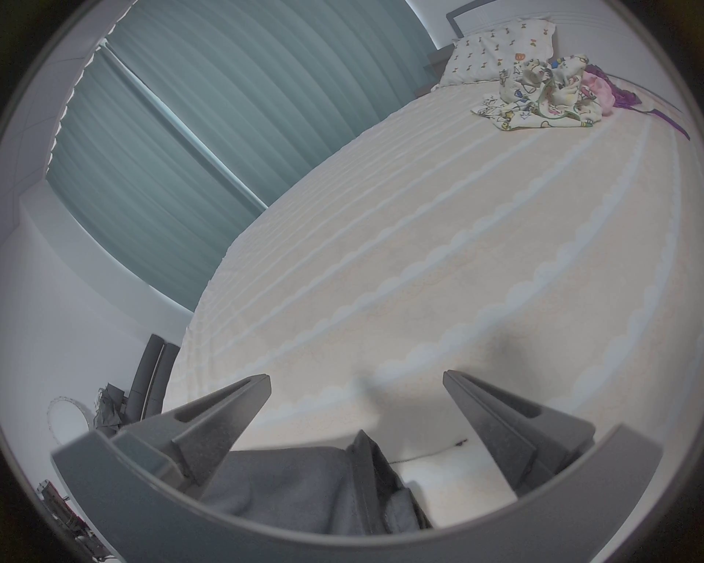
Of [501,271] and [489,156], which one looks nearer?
[501,271]

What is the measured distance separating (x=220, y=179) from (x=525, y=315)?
167.9cm

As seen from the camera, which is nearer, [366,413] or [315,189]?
[366,413]

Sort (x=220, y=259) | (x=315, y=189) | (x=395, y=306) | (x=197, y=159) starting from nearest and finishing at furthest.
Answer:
(x=395, y=306)
(x=315, y=189)
(x=197, y=159)
(x=220, y=259)

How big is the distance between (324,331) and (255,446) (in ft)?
0.508

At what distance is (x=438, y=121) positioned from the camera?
15.59 inches

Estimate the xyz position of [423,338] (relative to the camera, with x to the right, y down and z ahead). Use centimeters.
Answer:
(5.5, 4.3, 13.6)

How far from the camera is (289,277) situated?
0.320 m

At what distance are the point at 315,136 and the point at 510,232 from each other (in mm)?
1413

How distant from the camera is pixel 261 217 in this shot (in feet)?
3.261

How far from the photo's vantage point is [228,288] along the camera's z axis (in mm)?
546

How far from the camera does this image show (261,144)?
3.460 ft

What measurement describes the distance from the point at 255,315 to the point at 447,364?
0.311 m

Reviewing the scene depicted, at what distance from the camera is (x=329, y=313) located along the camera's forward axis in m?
0.210

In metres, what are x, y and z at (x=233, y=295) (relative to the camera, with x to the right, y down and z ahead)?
(-0.326, 0.036, 0.471)

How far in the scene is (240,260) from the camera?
2.156ft

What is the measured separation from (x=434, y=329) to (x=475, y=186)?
0.182 meters

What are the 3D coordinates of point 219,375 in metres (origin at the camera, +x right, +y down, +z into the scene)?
(-0.238, 0.168, 0.279)

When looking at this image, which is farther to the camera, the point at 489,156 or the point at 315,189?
the point at 315,189

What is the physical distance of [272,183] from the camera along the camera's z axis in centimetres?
124.7

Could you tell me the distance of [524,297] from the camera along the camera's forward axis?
10.5 cm

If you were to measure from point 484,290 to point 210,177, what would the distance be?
1.679 m

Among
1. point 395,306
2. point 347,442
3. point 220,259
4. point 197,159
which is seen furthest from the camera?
point 220,259
